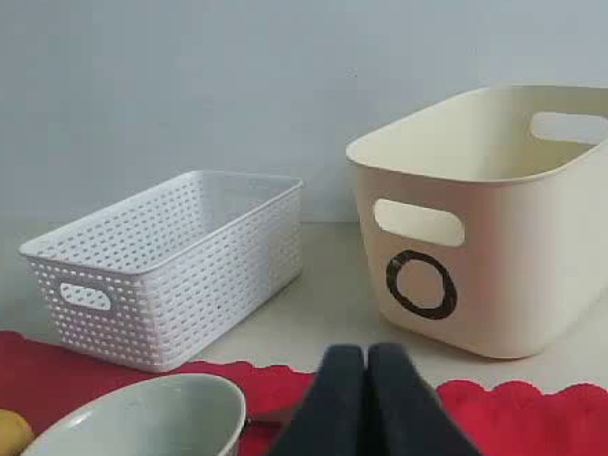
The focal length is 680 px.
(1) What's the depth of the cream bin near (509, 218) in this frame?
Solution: Its depth is about 41.3 cm.
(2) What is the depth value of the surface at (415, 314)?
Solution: Roughly 51.0 cm from the viewpoint.
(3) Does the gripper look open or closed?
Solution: Closed, or nearly so
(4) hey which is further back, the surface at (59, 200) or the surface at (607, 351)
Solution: That's the surface at (59, 200).
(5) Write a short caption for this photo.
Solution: Two baskets behind a red cloth
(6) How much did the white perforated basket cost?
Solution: Can't tell from the photo
